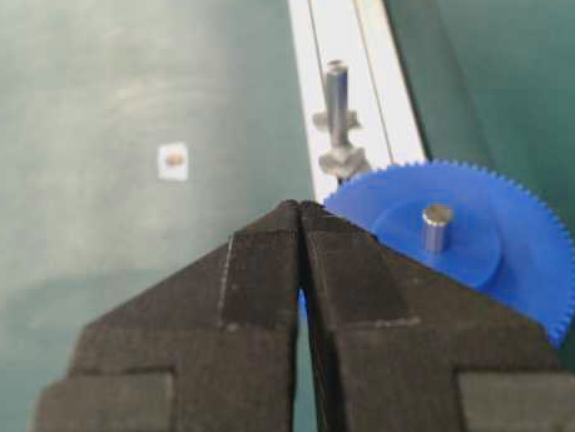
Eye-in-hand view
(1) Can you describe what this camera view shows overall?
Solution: Two dark gripper fingers reach up from the bottom of the view over a greenish surface. To the right is a blue toothed gear with a metal pin in its middle, next to a pale metal rail with an upright metal post. A small white square with a brownish spot sits on the left.
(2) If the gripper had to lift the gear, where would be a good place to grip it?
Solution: By the metal pin at its centre
(3) Tell which is farther away: the shaft at (x=337, y=94) or pixel (x=283, y=287).
Solution: the shaft at (x=337, y=94)
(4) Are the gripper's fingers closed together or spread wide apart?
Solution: Closed together, or nearly so
